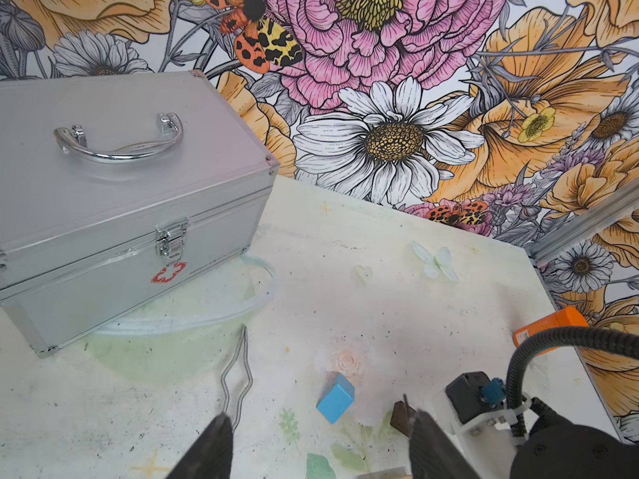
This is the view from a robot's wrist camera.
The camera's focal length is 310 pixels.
State the distance between the gripper fingertips and the silver case at (83, 189). I need it in inches.
Answer: 10
